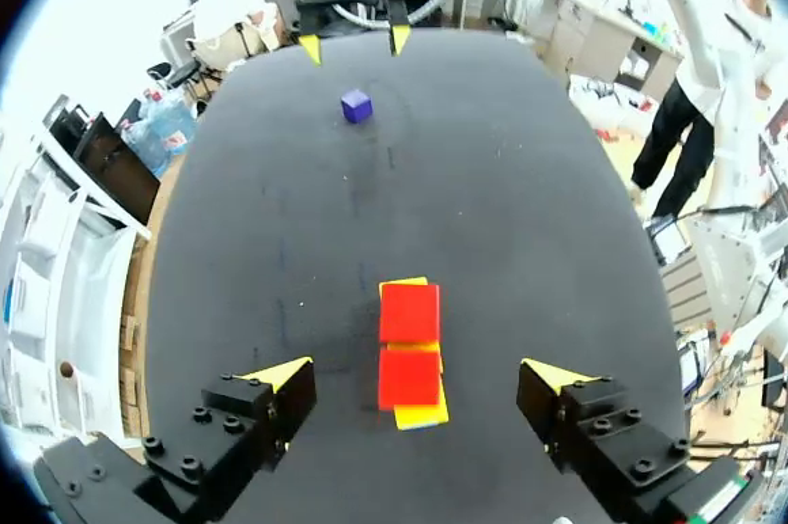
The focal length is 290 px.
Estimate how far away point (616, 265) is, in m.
0.289
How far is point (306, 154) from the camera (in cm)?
33.7
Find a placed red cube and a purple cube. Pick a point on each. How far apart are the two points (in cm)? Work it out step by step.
Placed red cube: pixel (409, 306), depth ~ 14.5 cm
Purple cube: pixel (355, 102), depth ~ 33.3 cm
Gap in the image plane ~ 24.4 cm
Depth gap = 33.3 - 14.5 = 18.8 cm
Straight-line distance = sqrt(gap in the image plane**2 + depth gap**2) = sqrt(24.4**2 + 18.8**2) = 30.8 cm
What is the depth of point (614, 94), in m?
1.352
